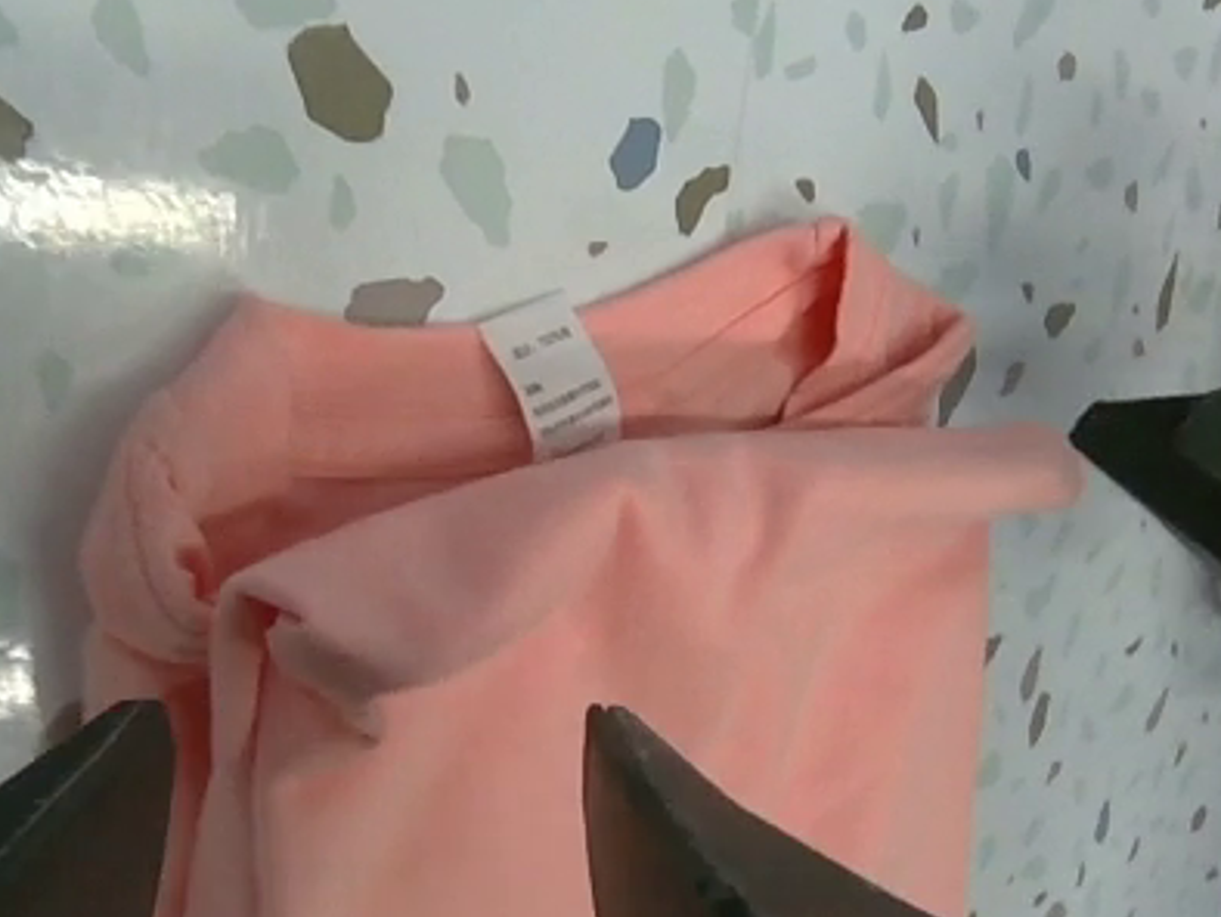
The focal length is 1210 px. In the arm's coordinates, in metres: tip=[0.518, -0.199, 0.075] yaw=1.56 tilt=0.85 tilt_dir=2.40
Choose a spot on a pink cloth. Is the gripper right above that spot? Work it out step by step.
Pink cloth: at (379, 614)
Where the gripper would land: (304, 686)
Offset right in the picture ≈ 0.012 m
Offset up in the picture ≈ 0.007 m
Picture right, in the arm's axes = (cos(yaw), sin(yaw)) = (cos(1.56), sin(1.56)) = (0.011, 1.000)
Picture up, in the arm's axes = (-sin(yaw), cos(yaw)) = (-1.000, 0.011)
Move = offset right × picture right + offset up × picture up = 0.012 × (0.011, 1.000) + 0.007 × (-1.000, 0.011) = (-0.007, 0.012) m
New position = tip + move = (0.518, -0.199) + (-0.007, 0.012) = (0.511, -0.187) m
Distance to move = √((-0.007)² + 0.012²) = 0.014 m
Lined up (within 0.02 m)? 0.014 < 0.02, so yes
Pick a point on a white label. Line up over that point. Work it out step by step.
White label: at (537, 342)
Where the gripper would land: (304, 686)
Offset right in the picture ≈ 0.077 m
Offset up in the picture ≈ 0.038 m
Picture right, in the arm's axes = (cos(yaw), sin(yaw)) = (cos(1.56), sin(1.56)) = (0.011, 1.000)
Picture up, in the arm's axes = (-sin(yaw), cos(yaw)) = (-1.000, 0.011)
Move = offset right × picture right + offset up × picture up = 0.077 × (0.011, 1.000) + 0.038 × (-1.000, 0.011) = (-0.037, 0.077) m
New position = tip + move = (0.518, -0.199) + (-0.037, 0.077) = (0.481, -0.122) m
Distance to move = √((-0.037)² + 0.077²) = 0.085 m
Already lined up (within 0.02 m)? 0.085 ≥ 0.02, so no
